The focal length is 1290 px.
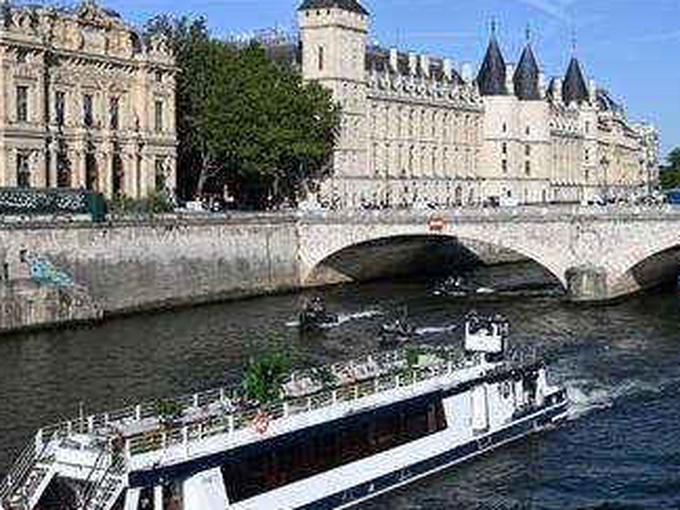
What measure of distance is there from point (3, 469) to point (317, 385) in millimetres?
9435

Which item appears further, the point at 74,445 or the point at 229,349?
the point at 229,349

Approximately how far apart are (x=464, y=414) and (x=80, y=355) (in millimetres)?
24315

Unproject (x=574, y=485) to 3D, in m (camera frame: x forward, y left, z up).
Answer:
(37.59, -6.84, -6.74)

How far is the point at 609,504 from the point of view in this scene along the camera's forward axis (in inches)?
1390

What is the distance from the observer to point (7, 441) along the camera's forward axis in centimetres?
4103

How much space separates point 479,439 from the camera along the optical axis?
4118 cm

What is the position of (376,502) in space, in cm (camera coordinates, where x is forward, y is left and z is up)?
(3596, -103, -690)

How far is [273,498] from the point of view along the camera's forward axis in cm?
3265

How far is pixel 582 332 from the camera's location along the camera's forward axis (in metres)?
67.1

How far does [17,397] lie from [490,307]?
37.9 metres

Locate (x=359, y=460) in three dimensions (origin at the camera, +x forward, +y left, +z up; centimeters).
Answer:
(3573, -56, -570)

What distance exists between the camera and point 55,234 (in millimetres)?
74051

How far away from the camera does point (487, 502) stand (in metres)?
36.2

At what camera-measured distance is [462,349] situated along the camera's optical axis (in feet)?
158

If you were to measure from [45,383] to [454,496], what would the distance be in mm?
21096

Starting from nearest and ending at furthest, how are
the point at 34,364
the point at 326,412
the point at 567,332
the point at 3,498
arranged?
1. the point at 3,498
2. the point at 326,412
3. the point at 34,364
4. the point at 567,332

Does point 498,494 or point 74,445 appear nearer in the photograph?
point 74,445

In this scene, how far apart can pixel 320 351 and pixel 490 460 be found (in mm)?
21014

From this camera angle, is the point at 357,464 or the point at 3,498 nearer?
the point at 3,498

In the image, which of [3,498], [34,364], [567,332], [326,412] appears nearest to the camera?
[3,498]

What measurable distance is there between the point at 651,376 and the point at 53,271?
35.0 m

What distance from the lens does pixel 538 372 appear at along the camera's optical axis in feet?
146
